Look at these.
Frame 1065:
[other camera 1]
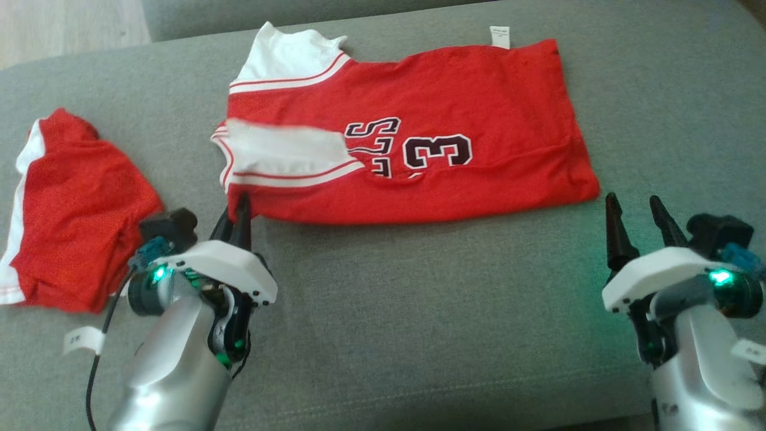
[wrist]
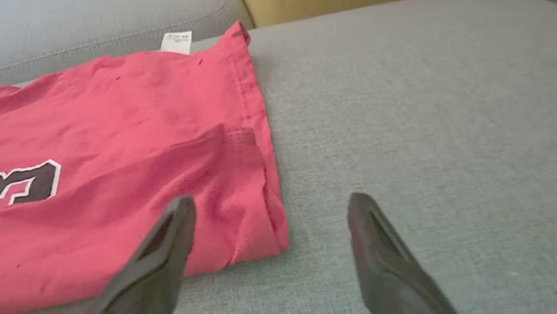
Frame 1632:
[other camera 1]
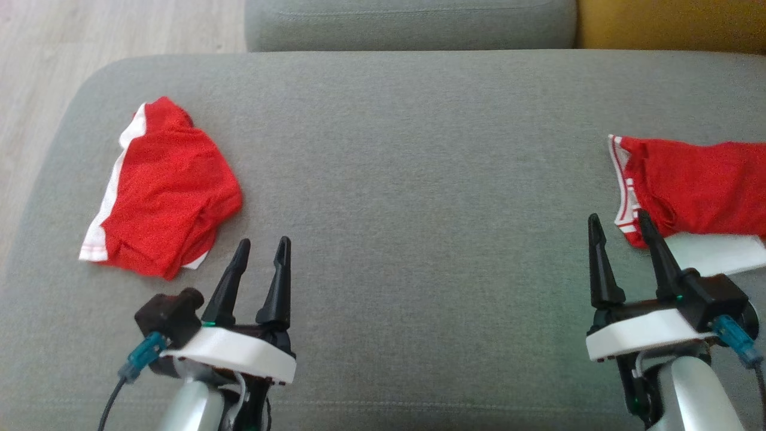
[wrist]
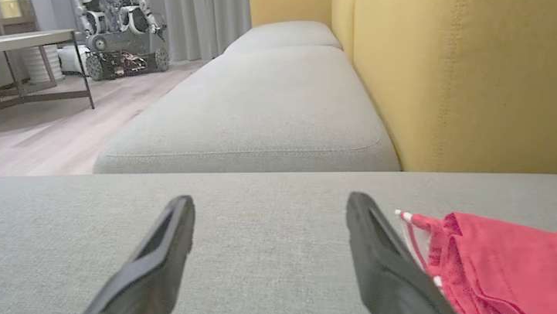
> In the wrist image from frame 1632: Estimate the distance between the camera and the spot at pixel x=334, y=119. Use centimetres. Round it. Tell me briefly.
71 cm.
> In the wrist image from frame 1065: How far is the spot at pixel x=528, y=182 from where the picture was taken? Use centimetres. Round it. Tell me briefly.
Close to 20 cm.
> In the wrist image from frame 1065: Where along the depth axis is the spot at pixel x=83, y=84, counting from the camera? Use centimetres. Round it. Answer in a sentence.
The spot at pixel x=83, y=84 sits about 32 cm away.
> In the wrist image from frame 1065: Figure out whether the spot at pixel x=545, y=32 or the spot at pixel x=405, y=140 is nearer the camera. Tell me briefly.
The spot at pixel x=405, y=140, by the look of it.
